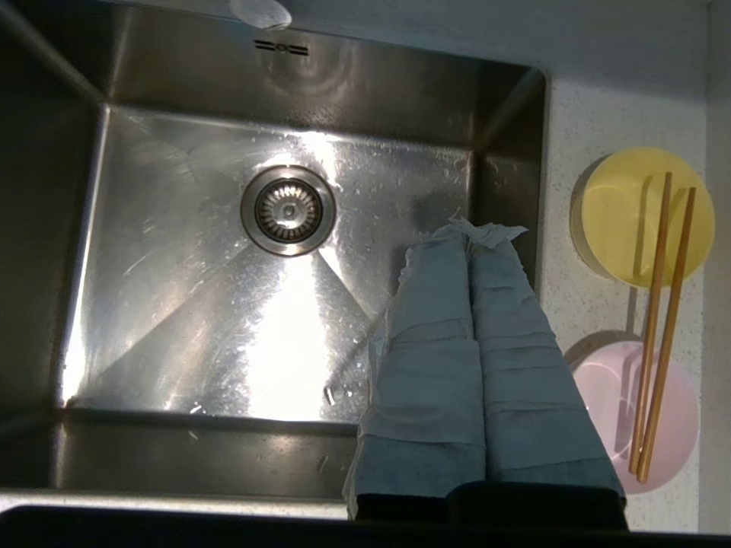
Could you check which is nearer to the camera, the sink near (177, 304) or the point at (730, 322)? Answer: the point at (730, 322)
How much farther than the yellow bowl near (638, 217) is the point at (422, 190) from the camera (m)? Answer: around 0.231 metres
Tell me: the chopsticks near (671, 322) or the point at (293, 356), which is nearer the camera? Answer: the chopsticks near (671, 322)
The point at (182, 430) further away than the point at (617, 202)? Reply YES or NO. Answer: YES
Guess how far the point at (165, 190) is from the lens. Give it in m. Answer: around 0.652 metres
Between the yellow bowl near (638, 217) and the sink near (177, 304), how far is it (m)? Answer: around 0.528 metres
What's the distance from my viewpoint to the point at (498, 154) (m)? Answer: around 0.559 metres
